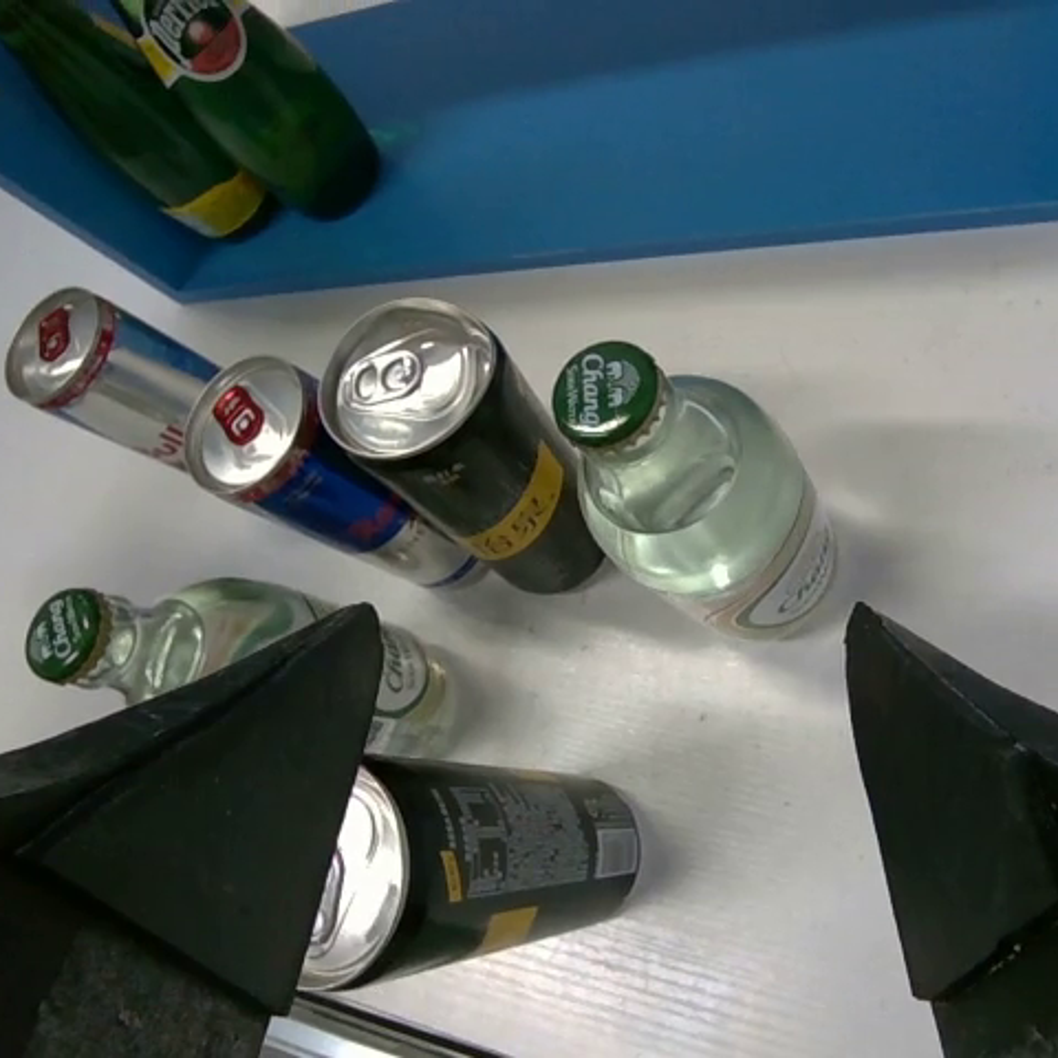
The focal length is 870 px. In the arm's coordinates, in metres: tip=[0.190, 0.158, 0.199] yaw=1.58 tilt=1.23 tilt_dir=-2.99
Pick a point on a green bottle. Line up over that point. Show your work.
Green bottle: pixel (241, 76)
Going straight down, the gripper lands at: (822, 731)
Error right in the picture ≈ -0.234 m
Error up in the picture ≈ 0.298 m
Picture right, in the arm's axes = (cos(yaw), sin(yaw)) = (cos(1.58), sin(1.58)) = (-0.009, 1.000)
Picture up, in the arm's axes = (-sin(yaw), cos(yaw)) = (-1.000, -0.009)
Move = error right × picture right + error up × picture up = -0.234 × (-0.009, 1.000) + 0.298 × (-1.000, -0.009) = (-0.296, -0.237) m
Target = tip + move = (0.190, 0.158) + (-0.296, -0.237) = (-0.106, -0.079) m
Length of the move = √((-0.296)² + (-0.237)²) = 0.379 m
Lined up before moving (within 0.02 m)? 0.379 ≥ 0.02, so no
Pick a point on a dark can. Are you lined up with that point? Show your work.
Dark can: pixel (428, 402)
Going straight down, the gripper lands at: (822, 731)
Error right in the picture ≈ -0.080 m
Error up in the picture ≈ 0.082 m
Picture right, in the arm's axes = (cos(yaw), sin(yaw)) = (cos(1.58), sin(1.58)) = (-0.009, 1.000)
Picture up, in the arm's axes = (-sin(yaw), cos(yaw)) = (-1.000, -0.009)
Move = error right × picture right + error up × picture up = -0.080 × (-0.009, 1.000) + 0.082 × (-1.000, -0.009) = (-0.081, -0.081) m
Target = tip + move = (0.190, 0.158) + (-0.081, -0.081) = (0.109, 0.077) m
Length of the move = √((-0.081)² + (-0.081)²) = 0.115 m
Lined up (within 0.02 m)? 0.115 ≥ 0.02, so no
